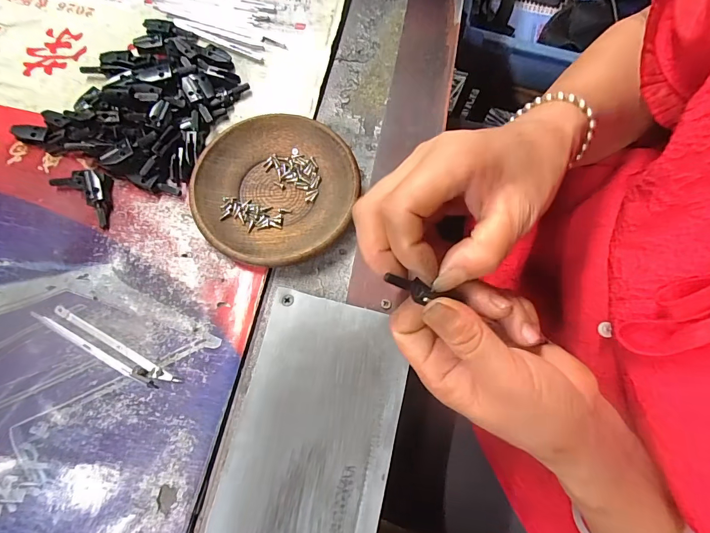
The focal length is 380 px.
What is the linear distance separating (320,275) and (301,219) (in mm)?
42

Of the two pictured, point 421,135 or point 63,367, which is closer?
point 63,367

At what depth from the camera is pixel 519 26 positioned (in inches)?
22.06

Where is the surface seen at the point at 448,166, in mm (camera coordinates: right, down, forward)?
(43, -46, 178)

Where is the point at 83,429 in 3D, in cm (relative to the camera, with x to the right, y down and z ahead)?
(-16.5, 9.9, 23.4)

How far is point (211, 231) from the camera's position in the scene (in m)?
0.259

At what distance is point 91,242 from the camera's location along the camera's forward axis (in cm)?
26.8

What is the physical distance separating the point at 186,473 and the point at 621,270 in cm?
29.0

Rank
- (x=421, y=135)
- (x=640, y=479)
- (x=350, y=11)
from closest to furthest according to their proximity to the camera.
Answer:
(x=640, y=479) → (x=421, y=135) → (x=350, y=11)

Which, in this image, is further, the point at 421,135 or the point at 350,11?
the point at 350,11

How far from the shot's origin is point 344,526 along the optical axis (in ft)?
0.709

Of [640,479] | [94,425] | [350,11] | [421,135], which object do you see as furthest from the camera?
[350,11]

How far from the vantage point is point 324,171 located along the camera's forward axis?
28.2 centimetres

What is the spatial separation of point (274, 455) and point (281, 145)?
21.2 centimetres

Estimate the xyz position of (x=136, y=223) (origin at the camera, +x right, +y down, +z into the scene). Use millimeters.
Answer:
(-155, -30, 273)

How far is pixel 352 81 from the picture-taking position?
0.317 meters

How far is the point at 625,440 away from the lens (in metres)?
0.212

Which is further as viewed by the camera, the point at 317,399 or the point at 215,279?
the point at 215,279

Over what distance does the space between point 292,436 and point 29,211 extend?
24.6 cm

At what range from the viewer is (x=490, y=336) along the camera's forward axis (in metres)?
0.194

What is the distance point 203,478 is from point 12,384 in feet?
0.442

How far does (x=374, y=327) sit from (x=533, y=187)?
125mm

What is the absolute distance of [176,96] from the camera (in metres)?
0.294
